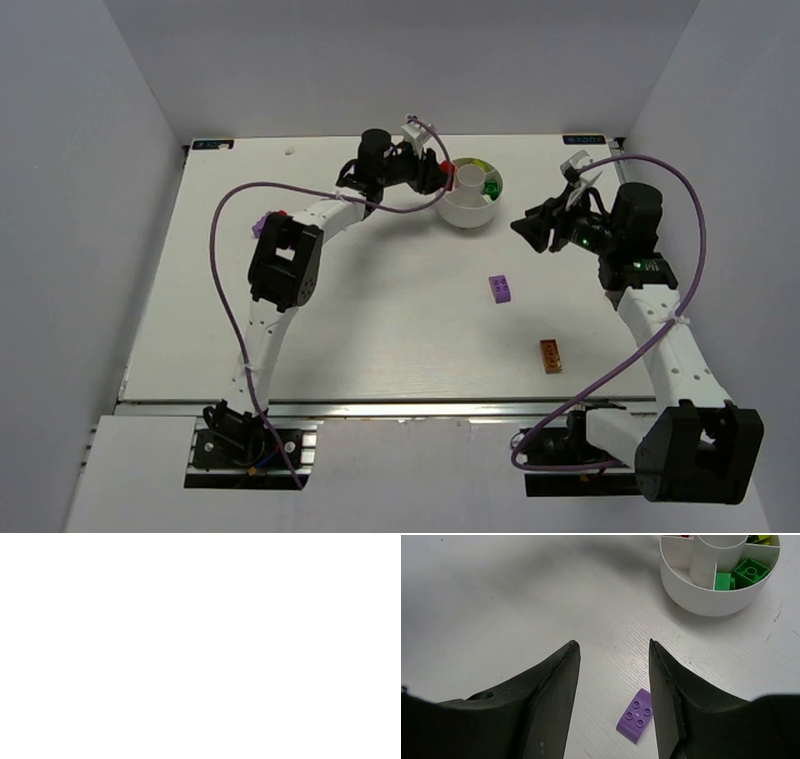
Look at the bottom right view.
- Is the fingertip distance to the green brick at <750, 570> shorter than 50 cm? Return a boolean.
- true
